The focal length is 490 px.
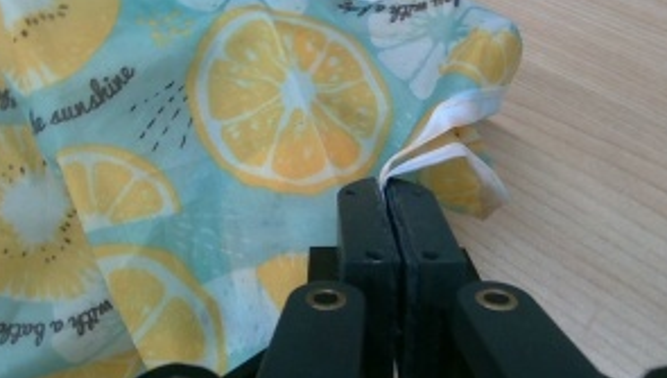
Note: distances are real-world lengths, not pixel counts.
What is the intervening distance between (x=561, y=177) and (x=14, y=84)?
0.616 feet

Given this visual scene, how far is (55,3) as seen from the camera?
0.491ft

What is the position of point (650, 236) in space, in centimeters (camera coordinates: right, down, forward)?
(11.0, 1.6, 16.8)

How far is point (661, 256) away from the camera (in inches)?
6.46

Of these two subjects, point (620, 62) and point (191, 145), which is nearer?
point (191, 145)

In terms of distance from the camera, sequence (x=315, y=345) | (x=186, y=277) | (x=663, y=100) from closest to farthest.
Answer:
(x=315, y=345) → (x=186, y=277) → (x=663, y=100)

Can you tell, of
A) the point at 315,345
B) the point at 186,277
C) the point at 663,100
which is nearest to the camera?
the point at 315,345

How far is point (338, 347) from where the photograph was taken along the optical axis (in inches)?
2.35

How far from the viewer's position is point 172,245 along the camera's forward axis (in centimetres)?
13.5

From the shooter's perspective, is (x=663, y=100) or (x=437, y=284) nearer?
(x=437, y=284)

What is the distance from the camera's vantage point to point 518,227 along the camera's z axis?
0.589ft

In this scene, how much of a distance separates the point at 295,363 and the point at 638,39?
218mm

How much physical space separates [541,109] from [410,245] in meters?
0.144

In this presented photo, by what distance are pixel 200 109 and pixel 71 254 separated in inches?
2.17

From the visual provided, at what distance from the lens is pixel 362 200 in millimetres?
97

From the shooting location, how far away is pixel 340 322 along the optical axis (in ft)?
0.213

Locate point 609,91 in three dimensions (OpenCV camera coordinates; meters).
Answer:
(0.112, -0.040, 0.198)

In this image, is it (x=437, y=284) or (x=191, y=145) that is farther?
(x=191, y=145)

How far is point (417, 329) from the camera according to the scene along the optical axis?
0.078 metres

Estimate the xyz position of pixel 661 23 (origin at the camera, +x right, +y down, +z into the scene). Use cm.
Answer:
(14.1, -7.1, 20.8)

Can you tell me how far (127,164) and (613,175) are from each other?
0.550ft

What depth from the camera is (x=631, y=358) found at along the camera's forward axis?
0.152 m

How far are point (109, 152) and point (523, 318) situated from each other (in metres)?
0.119
